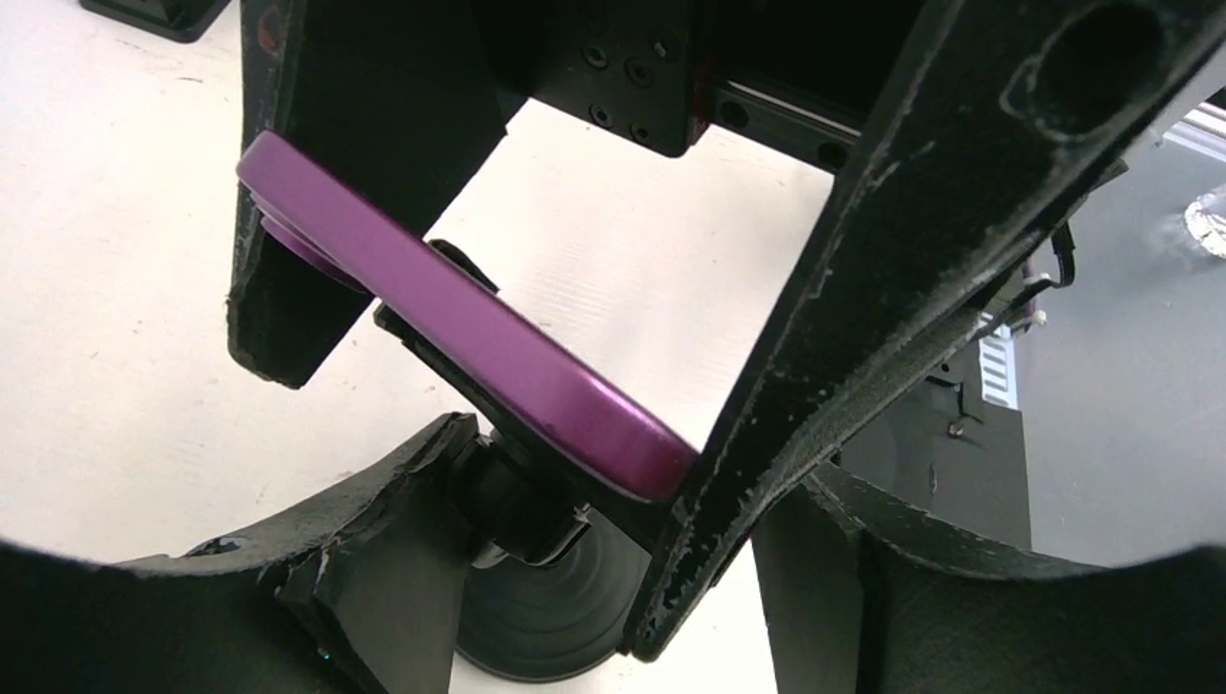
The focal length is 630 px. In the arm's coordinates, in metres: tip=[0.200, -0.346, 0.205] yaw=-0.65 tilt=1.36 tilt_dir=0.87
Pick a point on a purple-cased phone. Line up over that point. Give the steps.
Purple-cased phone: pixel (321, 220)
Where the gripper would land: (615, 432)
Offset right in the picture ≈ -0.053 m
Offset up in the picture ≈ -0.005 m (as if seen from straight overhead; perspective puts the point's pixel above the landing spot)
Picture right, in the arm's axes = (cos(yaw), sin(yaw)) = (cos(-0.65), sin(-0.65)) = (0.796, -0.605)
Picture up, in the arm's axes = (-sin(yaw), cos(yaw)) = (0.605, 0.796)
Move = offset right × picture right + offset up × picture up = -0.053 × (0.796, -0.605) + (-0.005) × (0.605, 0.796) = (-0.045, 0.028) m
New position = tip + move = (0.200, -0.346) + (-0.045, 0.028) = (0.155, -0.318) m
Length of the move = √((-0.045)² + 0.028²) = 0.053 m
Lined up to begin with (within 0.02 m)? 0.053 ≥ 0.02, so no
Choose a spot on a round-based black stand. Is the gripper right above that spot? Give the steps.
Round-based black stand: pixel (542, 615)
Where the gripper would land: (615, 432)
Offset right in the picture ≈ 0.008 m (as if seen from straight overhead; perspective puts the point's pixel left of the landing spot)
Offset up in the picture ≈ -0.027 m
Picture right, in the arm's axes = (cos(yaw), sin(yaw)) = (cos(-0.65), sin(-0.65)) = (0.796, -0.605)
Picture up, in the arm's axes = (-sin(yaw), cos(yaw)) = (0.605, 0.796)
Move = offset right × picture right + offset up × picture up = 0.008 × (0.796, -0.605) + (-0.027) × (0.605, 0.796) = (-0.010, -0.026) m
New position = tip + move = (0.200, -0.346) + (-0.010, -0.026) = (0.190, -0.372) m
Length of the move = √((-0.010)² + (-0.026)²) = 0.028 m
Lined up (within 0.02 m)? 0.028 ≥ 0.02, so no
